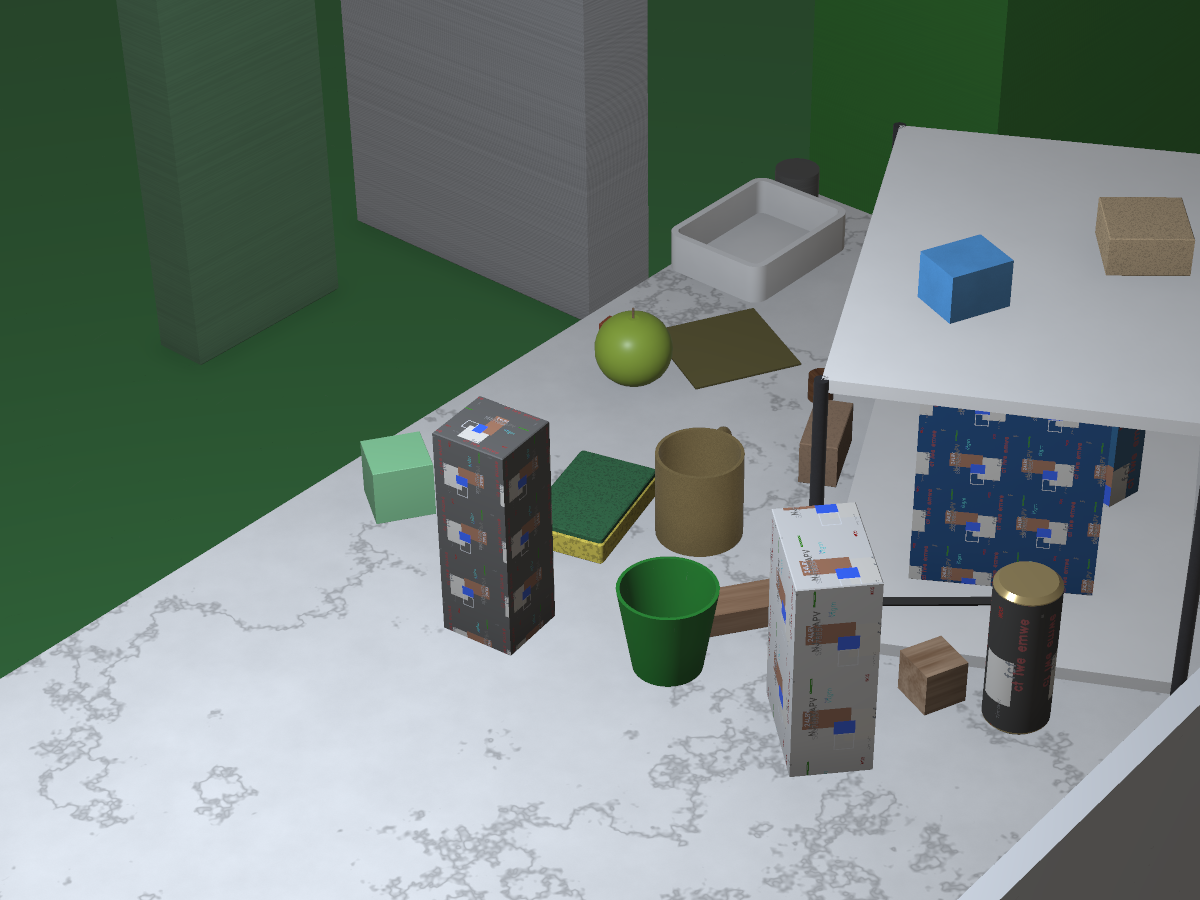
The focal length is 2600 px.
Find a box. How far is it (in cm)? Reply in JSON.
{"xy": [495, 524], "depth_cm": 202.7}
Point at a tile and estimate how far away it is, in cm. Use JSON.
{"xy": [728, 348], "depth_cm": 246.8}
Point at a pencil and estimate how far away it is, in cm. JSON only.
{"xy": [936, 601], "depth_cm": 211.9}
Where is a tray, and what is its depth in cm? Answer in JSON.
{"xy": [758, 239], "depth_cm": 263.4}
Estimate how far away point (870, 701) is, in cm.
193.7
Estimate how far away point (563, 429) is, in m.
2.363
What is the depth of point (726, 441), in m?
2.211
